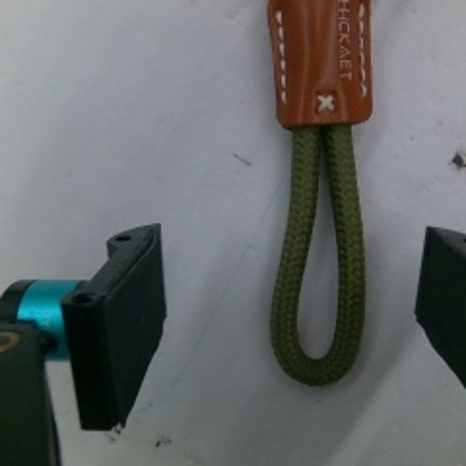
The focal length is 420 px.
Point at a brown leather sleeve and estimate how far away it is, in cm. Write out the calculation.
Location: (321, 28)
Endpoints: (275, 64), (370, 62)
Apparent size = √((370 − 275)² + (64 − 62)²) = 95 px
Physical size ≈ 2.2 cm
Distance = focal length × physical size ÷ apparent size = 420 × 2.2 ÷ 95 = 9.7 cm
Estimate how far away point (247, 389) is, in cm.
12.2
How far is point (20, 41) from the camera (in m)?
0.12
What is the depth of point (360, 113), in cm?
10.0
